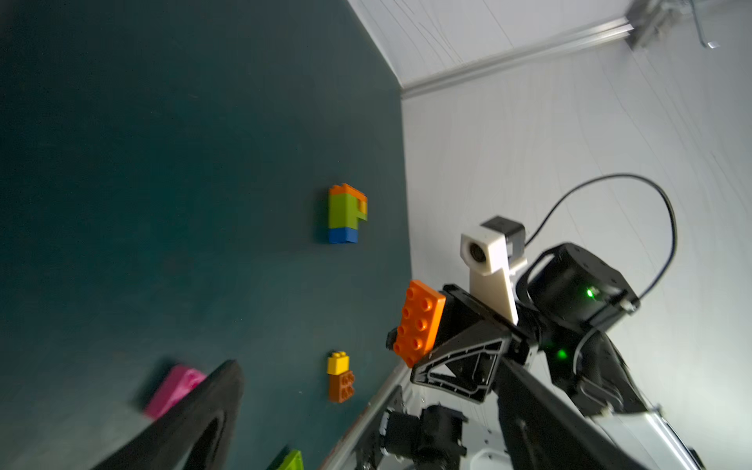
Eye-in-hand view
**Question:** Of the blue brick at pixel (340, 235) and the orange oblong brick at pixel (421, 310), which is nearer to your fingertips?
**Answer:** The orange oblong brick — that one's closer.

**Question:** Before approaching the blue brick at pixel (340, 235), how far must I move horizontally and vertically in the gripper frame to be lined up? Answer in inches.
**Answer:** To center the blue brick at pixel (340, 235) on the tool axis, the gripper moves 1.7 inches to the left and 3.5 inches down.

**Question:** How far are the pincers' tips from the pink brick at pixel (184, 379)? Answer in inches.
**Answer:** 6.4 inches from the fingertips.

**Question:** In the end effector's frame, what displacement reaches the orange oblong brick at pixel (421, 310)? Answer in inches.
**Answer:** Go 1.4 inches to the right, 1.8 inches down and 3.2 inches forward.

